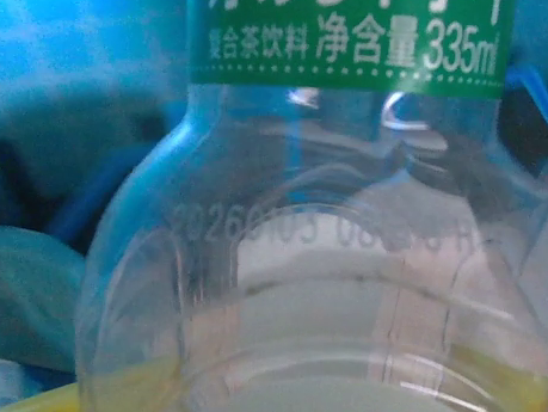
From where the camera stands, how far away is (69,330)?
0.949 feet

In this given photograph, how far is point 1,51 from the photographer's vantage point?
31.1 cm

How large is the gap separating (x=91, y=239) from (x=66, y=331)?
0.562 feet

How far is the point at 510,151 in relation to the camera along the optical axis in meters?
0.58

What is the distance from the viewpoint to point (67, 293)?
27.4 centimetres

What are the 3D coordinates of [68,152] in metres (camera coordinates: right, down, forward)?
(-0.162, -0.042, 0.378)

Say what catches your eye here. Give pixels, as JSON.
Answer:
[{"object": "green-labelled clear bottle", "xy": [328, 320]}, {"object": "faint stamp", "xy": [270, 227]}]

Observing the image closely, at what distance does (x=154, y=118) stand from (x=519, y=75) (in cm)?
38.2

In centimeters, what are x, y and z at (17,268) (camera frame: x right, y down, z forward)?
(-15.5, 3.8, 28.9)

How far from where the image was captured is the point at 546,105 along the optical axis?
0.54 meters

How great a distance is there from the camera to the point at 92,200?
1.375 ft

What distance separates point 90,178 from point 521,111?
0.47 metres

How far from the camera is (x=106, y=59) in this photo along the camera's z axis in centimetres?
33.6

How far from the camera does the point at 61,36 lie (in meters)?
0.32
